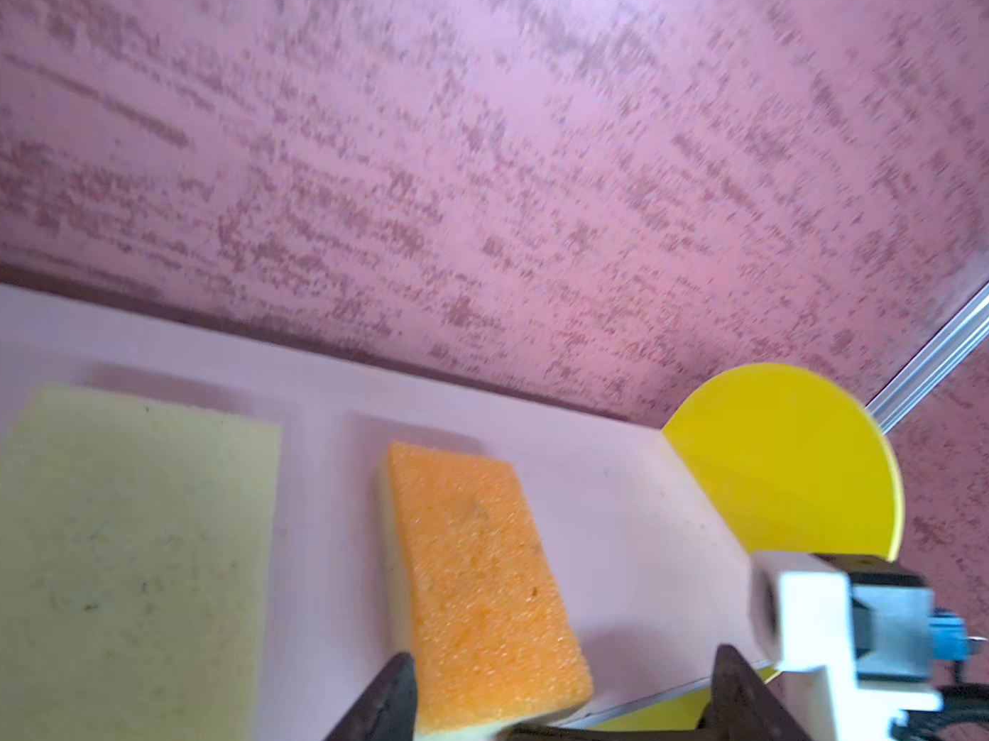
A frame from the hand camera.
The orange sponge near <477, 606> has a width of 6.8 centimetres.
The object referred to as the orange sponge near <477, 606> is roughly 11.2 centimetres long.
The orange sponge near <477, 606> has a depth from the camera of 18.3 centimetres.
